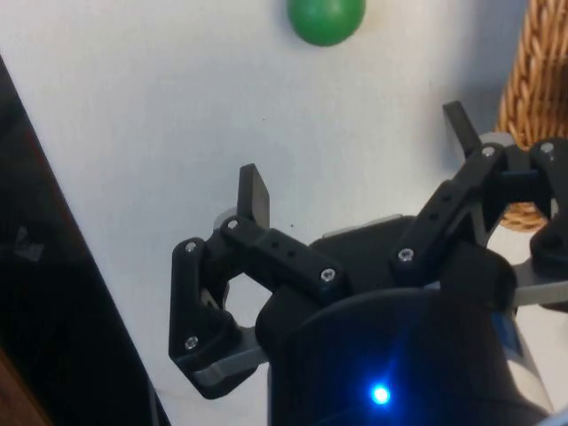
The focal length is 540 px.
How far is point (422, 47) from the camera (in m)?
0.34
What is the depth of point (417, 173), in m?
0.40
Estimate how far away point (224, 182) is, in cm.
41.7
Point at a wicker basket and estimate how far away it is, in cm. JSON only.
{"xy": [535, 111], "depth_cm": 33.8}
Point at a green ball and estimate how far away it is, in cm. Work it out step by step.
Location: (322, 22)
Endpoints: (292, 23), (360, 23)
Size in pixels = 360 - 292 = 68 px
Real size ≈ 3.8 cm
Depth = focal length · real size / size in pixels = 540 · 3.8 / 68 = 30.2 cm
